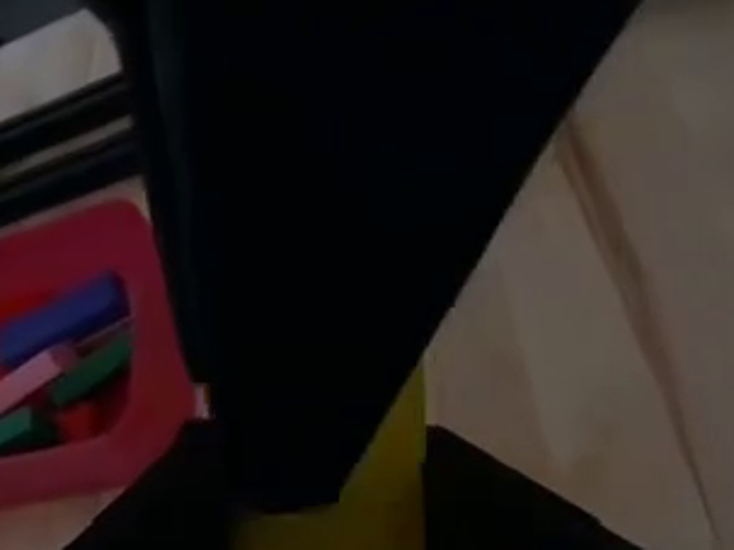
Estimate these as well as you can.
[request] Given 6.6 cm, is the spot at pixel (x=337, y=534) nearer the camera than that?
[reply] no
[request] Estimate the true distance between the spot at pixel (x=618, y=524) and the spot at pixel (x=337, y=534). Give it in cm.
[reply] about 22.8 cm
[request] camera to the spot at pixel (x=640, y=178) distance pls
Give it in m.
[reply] about 0.365 m
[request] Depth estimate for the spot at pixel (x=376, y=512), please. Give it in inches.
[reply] about 3.8 in
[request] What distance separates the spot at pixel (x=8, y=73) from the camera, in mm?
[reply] about 574 mm
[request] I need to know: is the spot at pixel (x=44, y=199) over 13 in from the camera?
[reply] yes
